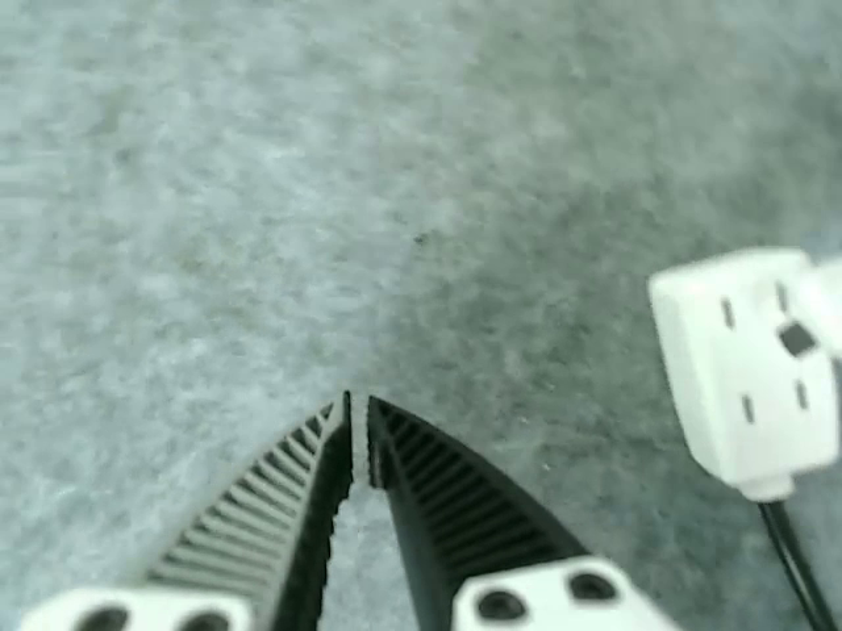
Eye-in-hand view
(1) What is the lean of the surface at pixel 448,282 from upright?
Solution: 90°
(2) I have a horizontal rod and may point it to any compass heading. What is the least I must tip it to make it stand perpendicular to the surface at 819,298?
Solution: 82°
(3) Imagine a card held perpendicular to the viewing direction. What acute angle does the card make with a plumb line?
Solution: 85°
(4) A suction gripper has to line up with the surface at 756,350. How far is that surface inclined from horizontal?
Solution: 11°
